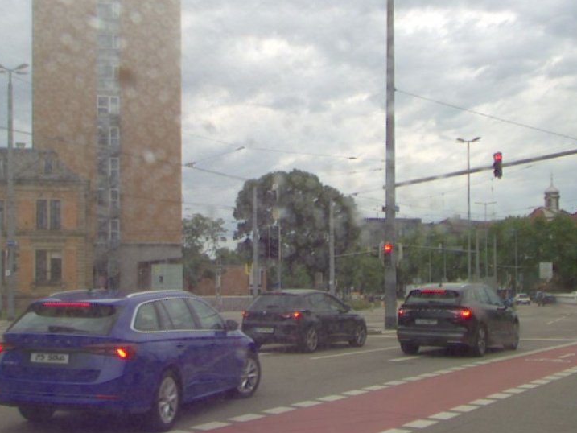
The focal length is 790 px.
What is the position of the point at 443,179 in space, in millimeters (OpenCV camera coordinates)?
(5612, -1261, 29824)

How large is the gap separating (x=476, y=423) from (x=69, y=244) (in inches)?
2376

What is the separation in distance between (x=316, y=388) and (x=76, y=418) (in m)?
4.35

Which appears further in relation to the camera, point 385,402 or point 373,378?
point 373,378

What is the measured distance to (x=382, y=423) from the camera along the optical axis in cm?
903

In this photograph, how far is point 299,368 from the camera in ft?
48.7

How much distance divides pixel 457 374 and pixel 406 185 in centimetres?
1677

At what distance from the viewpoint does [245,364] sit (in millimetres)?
10742

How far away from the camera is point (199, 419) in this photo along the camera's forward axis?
899 centimetres

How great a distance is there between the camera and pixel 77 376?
7376mm

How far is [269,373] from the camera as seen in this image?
539 inches

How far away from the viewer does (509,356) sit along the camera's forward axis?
18615mm

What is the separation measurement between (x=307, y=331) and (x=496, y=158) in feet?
44.2

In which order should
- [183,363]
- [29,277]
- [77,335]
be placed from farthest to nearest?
1. [29,277]
2. [183,363]
3. [77,335]

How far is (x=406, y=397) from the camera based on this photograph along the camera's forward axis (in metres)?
11.2

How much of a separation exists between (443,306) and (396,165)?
13.9 meters

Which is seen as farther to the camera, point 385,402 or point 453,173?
point 453,173

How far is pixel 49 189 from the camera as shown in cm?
6577

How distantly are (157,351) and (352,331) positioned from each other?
1235 cm

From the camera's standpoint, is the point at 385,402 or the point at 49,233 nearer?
the point at 385,402

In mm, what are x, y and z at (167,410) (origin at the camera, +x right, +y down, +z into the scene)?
(-1289, 1976, 8212)

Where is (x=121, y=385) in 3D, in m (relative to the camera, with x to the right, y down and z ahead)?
(-1.60, 1.55, 7.37)

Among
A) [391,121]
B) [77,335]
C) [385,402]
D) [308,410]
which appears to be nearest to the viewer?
[77,335]
